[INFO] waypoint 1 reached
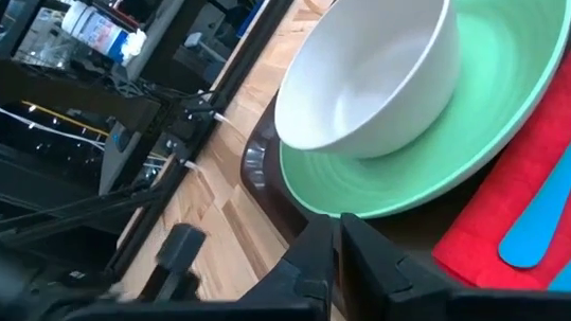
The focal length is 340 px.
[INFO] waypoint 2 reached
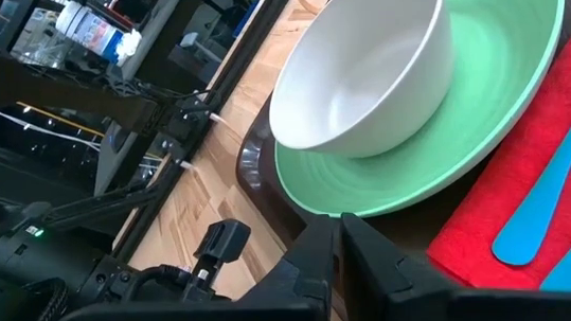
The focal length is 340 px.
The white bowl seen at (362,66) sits 0.334 metres from the camera.
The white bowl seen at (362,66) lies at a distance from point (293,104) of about 0.079 metres.
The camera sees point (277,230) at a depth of 0.338 metres.
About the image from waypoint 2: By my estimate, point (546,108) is 0.191 metres from the camera.
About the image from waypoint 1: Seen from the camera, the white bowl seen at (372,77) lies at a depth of 0.331 metres.
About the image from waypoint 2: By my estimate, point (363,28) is 0.317 metres from the camera.
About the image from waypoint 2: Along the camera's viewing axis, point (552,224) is 0.169 metres out.
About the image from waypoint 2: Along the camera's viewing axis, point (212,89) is 0.712 metres out.
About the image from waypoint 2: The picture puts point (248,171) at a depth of 0.437 metres.
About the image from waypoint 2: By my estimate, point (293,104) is 0.321 metres from the camera.
